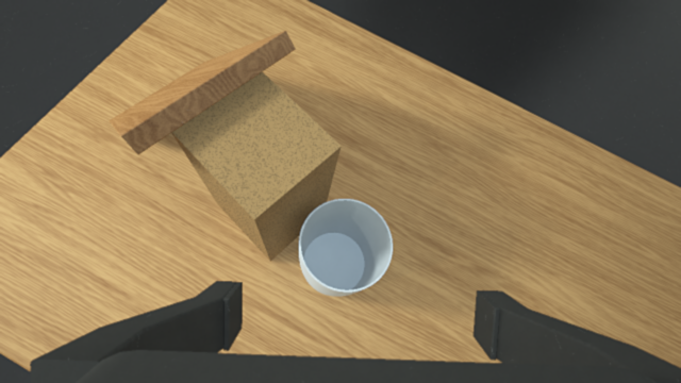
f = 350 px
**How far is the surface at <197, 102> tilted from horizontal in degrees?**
42

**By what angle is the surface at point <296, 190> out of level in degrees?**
89

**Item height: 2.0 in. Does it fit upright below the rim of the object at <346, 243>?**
Yes

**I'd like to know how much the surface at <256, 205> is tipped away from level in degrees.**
0

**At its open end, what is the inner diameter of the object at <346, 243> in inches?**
2.8

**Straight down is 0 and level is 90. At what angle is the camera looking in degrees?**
22

